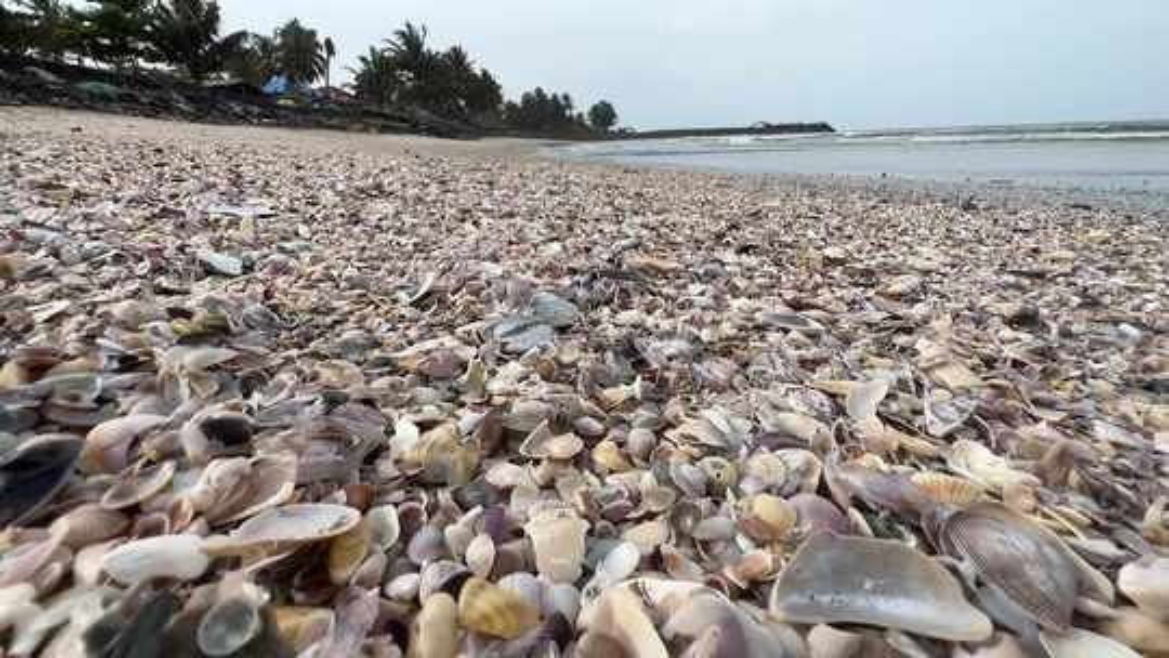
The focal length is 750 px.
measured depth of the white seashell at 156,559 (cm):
19.4
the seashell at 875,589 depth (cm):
20.0
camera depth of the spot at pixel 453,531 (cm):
22.7
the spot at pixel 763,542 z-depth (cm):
22.9
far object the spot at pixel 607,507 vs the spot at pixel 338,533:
spot at pixel 607,507
